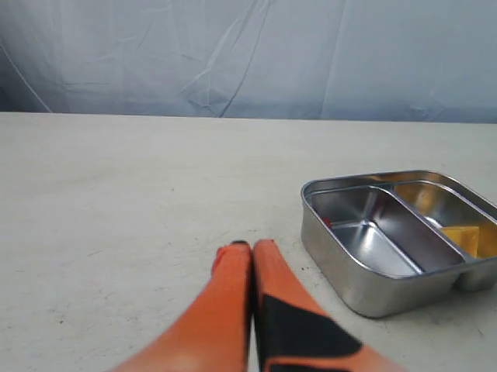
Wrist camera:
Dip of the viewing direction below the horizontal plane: 32°
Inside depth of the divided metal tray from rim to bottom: 5.0 centimetres
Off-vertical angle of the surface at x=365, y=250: 80°
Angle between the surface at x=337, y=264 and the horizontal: 79°
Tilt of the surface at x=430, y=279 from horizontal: 79°
